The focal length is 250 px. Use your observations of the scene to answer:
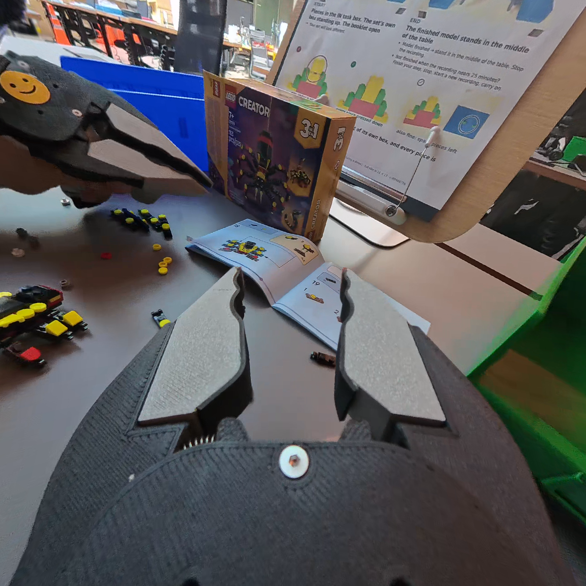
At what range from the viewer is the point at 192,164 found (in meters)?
0.248

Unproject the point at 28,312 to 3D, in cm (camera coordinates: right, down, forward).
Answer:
(-17.6, 1.3, 16.3)

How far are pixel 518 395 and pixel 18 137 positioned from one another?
0.448 meters

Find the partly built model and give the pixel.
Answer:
(34,317)

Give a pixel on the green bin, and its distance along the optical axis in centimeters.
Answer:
[539,396], 21.7 centimeters

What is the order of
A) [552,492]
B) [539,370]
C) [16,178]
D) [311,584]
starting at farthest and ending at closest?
[539,370], [16,178], [552,492], [311,584]

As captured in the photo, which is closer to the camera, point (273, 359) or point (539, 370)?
point (273, 359)

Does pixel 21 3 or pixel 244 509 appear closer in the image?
pixel 244 509

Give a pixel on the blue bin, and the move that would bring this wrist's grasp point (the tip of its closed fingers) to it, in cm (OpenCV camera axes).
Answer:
(158,104), offset (-17.9, -23.7, 17.6)

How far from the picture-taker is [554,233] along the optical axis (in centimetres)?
126.6

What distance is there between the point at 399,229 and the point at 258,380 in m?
0.230

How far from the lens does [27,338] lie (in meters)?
0.176

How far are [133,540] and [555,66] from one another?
0.389 meters

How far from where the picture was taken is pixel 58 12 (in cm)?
395.7

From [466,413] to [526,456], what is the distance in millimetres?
143

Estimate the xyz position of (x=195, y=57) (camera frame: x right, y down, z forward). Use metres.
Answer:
(-0.496, -1.200, 1.255)

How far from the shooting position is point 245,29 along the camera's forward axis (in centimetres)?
451.2

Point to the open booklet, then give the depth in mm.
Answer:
(279, 269), 253 mm

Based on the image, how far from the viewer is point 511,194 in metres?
1.354

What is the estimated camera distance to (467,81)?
244mm

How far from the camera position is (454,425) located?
6.0cm
